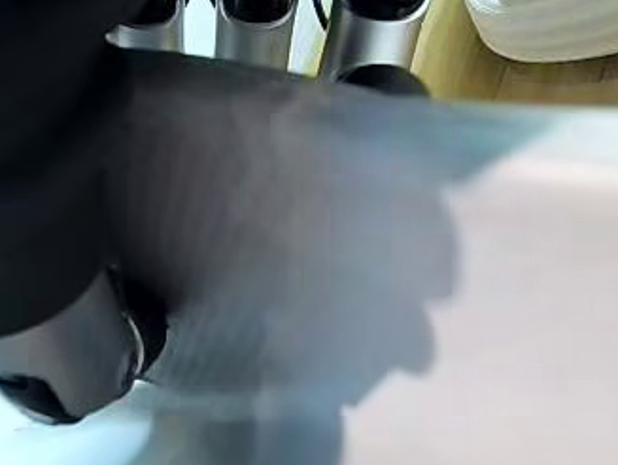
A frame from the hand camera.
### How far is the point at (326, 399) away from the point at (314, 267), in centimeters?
3.1

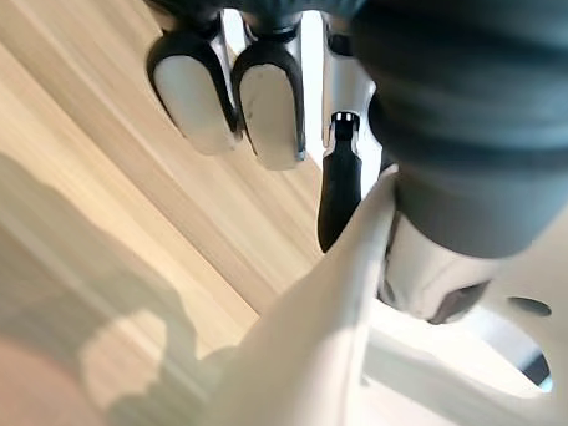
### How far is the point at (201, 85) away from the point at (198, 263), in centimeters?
8.6

